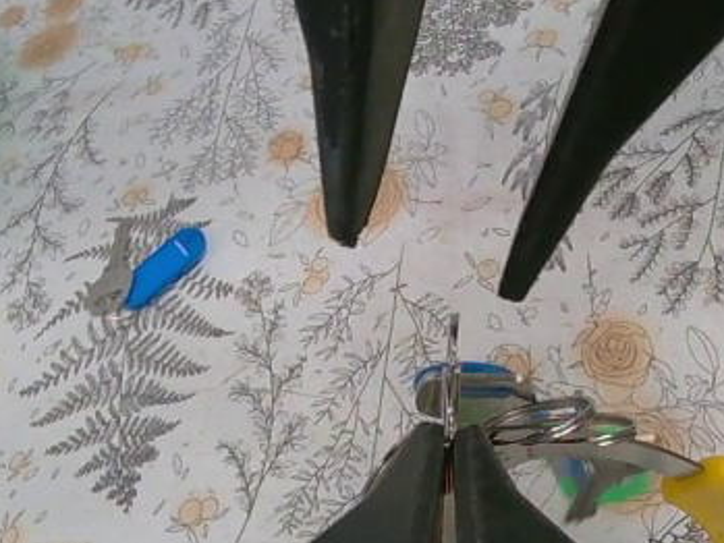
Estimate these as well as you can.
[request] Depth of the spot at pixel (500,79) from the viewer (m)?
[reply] It's roughly 0.384 metres from the lens.
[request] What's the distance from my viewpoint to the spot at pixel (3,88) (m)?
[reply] Close to 0.518 metres.
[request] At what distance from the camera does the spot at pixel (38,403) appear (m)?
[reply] Roughly 0.366 metres.
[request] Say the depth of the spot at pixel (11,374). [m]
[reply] Approximately 0.382 metres.
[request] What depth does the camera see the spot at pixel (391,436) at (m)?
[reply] 0.298 metres, roughly.
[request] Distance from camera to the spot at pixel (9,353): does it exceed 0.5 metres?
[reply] no
